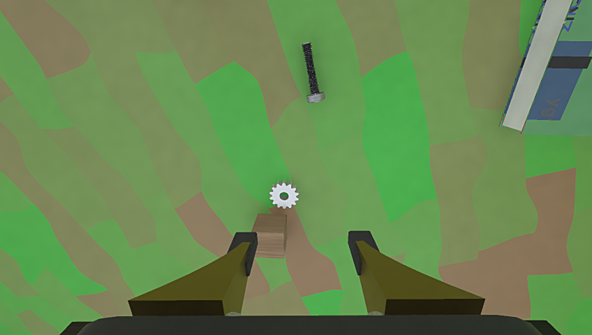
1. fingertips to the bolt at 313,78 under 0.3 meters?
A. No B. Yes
B.
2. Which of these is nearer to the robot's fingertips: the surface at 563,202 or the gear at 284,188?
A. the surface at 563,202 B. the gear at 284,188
B.
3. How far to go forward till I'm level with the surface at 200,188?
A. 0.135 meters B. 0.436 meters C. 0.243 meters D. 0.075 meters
A.
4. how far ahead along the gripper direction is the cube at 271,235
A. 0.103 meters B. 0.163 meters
A.
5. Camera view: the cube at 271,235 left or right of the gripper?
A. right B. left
B.
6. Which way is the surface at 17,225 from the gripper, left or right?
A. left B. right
A.
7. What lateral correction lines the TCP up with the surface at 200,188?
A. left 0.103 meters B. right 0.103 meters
A.
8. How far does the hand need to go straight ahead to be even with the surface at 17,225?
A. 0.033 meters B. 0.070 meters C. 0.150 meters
C.
